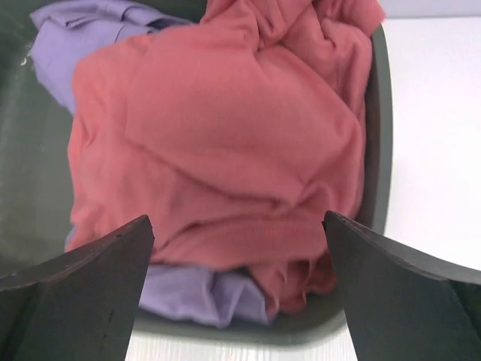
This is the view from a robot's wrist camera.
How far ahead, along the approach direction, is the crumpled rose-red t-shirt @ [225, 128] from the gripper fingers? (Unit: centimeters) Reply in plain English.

The fingertips would come level with the crumpled rose-red t-shirt @ [225, 128] after a forward move of 5.7 cm.

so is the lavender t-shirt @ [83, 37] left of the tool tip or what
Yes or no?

yes

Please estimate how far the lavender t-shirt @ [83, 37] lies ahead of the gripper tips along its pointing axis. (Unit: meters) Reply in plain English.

Measured along the approach axis, the fingertips are short of the lavender t-shirt @ [83, 37] by 0.161 m.

